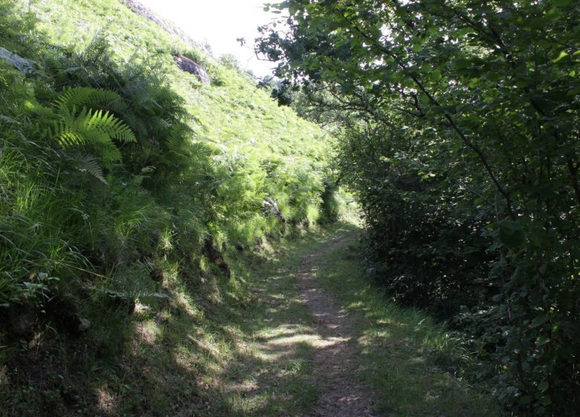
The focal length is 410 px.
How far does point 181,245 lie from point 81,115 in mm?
2682

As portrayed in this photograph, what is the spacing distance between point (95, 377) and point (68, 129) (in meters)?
2.75

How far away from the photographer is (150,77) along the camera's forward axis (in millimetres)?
7172

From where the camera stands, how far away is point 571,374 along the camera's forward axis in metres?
3.26

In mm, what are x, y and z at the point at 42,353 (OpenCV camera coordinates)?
(-1951, 1141, 3246)

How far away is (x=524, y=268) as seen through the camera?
3.16 m

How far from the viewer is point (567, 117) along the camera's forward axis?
8.94 feet

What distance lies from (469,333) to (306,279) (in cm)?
476

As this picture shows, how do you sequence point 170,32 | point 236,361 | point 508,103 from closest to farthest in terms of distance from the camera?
point 508,103 → point 236,361 → point 170,32

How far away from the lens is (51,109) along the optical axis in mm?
4996

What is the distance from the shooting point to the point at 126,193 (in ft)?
18.2

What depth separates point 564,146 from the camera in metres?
2.78

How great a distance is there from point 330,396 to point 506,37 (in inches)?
166

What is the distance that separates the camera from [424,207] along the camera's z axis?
354 inches

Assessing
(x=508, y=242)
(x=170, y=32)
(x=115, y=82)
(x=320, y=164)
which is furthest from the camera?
(x=170, y=32)

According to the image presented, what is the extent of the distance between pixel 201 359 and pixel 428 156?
405 centimetres

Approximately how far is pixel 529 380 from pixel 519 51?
2.69 m

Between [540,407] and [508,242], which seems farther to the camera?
[540,407]

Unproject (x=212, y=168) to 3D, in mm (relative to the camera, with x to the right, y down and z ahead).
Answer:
(-1877, -961, 9938)

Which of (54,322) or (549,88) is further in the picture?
(54,322)

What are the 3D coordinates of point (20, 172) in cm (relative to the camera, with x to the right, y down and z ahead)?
(-271, -36, 413)

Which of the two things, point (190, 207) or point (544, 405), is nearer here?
point (544, 405)

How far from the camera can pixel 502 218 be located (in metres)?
4.11
